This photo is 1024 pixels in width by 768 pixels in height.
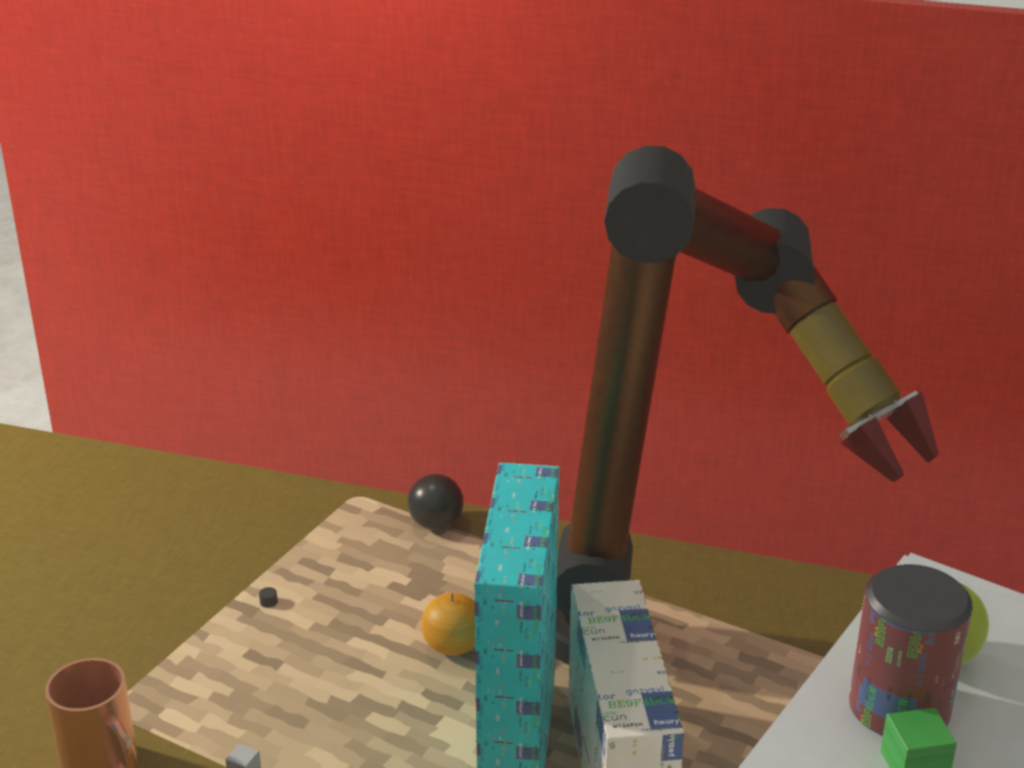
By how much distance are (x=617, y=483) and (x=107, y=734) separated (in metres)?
0.538

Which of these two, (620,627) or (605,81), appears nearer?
(620,627)

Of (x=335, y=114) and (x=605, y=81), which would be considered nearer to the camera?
(x=605, y=81)

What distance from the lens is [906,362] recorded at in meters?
1.823

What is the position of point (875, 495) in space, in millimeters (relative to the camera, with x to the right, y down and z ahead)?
(457, 140, 1926)

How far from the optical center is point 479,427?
2.048 m

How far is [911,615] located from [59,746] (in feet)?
2.684

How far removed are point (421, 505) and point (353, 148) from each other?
45.5 cm

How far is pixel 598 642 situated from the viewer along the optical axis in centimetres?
141.4

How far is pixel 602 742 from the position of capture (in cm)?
133.7

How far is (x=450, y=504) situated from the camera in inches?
70.19

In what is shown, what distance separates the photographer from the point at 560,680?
1.594 metres

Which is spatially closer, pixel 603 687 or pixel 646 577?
pixel 603 687

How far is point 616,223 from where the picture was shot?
1350mm

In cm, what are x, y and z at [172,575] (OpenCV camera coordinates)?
(-38.6, 21.8, 174.3)

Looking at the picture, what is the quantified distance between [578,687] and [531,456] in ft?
1.978

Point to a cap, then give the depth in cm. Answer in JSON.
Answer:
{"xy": [268, 597], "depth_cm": 168.8}

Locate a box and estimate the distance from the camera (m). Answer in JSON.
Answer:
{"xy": [517, 618], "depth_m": 1.310}

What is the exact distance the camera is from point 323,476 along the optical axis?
216.7 cm
